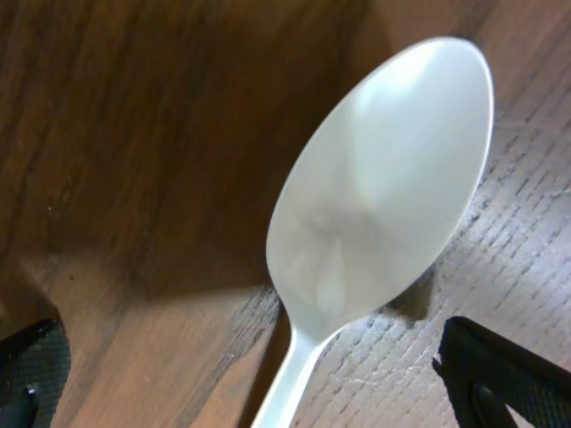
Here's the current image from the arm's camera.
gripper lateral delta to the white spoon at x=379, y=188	Right 2.8 cm.
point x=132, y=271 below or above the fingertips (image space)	Above.
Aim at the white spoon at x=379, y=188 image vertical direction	Up.
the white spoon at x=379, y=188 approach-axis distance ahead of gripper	0.7 cm.
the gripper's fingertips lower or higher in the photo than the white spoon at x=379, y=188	Lower.
